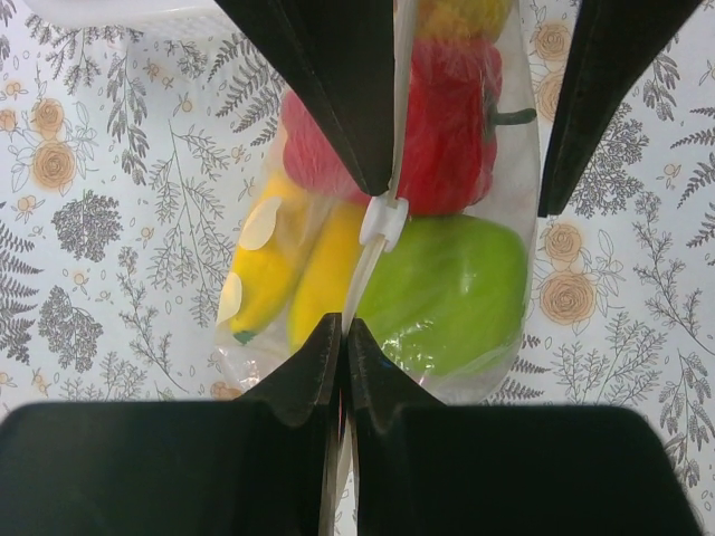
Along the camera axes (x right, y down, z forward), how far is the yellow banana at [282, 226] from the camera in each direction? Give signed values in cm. -2.9, -2.0, 19.3
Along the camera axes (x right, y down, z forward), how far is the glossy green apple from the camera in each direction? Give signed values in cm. 3.9, 1.4, 18.1
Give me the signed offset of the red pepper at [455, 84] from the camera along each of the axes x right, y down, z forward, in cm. 4.0, -7.0, 16.3
